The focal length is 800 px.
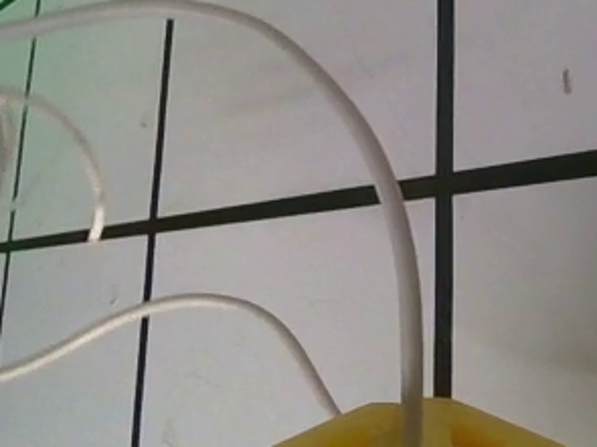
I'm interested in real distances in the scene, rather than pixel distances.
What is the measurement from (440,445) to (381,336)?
6.2 cm

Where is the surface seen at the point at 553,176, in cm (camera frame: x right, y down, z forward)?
(3.9, -0.7, 11.8)

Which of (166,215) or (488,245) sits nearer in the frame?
(488,245)

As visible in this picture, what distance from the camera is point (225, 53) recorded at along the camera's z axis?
0.20m

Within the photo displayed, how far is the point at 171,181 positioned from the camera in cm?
20.8

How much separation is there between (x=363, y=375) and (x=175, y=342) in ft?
0.22

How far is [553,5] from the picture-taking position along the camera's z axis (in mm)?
121

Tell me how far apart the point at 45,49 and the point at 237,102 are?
5.10 inches

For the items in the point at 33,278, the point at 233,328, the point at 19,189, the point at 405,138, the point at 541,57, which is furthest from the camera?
the point at 19,189

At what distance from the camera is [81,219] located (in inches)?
9.75

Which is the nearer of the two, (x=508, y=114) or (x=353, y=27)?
(x=508, y=114)

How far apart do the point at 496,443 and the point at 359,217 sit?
0.08 m

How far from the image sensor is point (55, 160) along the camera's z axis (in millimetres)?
268

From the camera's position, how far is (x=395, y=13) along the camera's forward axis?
5.88 inches

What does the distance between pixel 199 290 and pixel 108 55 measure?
9.4 cm

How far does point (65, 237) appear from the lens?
25.5 centimetres

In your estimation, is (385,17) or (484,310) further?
(385,17)

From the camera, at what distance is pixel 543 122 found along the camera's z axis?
0.395 ft

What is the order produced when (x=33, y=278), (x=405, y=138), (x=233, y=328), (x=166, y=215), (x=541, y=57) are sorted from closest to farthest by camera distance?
(x=541, y=57) → (x=405, y=138) → (x=233, y=328) → (x=166, y=215) → (x=33, y=278)

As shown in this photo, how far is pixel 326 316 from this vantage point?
156 millimetres

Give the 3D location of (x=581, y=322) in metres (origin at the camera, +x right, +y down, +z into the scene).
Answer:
(0.040, 0.014, 0.112)

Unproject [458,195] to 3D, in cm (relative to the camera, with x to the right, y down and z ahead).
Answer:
(2.7, -0.5, 13.2)

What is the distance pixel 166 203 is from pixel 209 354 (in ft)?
0.14
